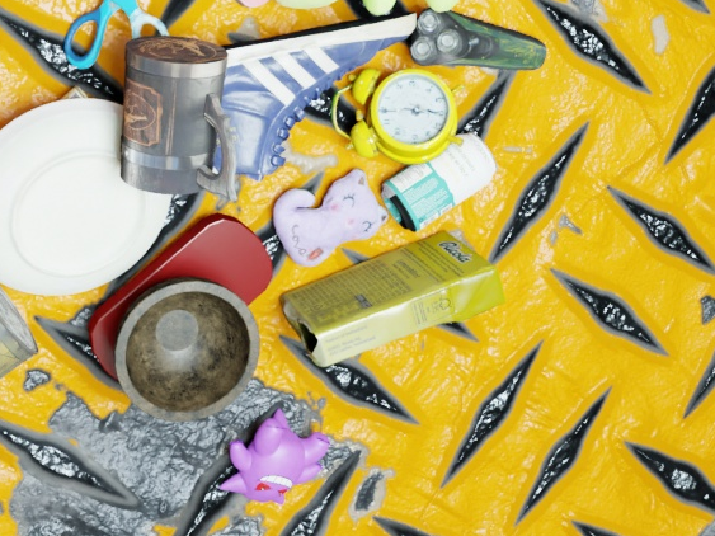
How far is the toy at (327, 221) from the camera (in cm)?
106.0
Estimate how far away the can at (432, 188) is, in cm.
107.6
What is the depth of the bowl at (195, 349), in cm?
98.2
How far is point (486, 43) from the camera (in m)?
1.04
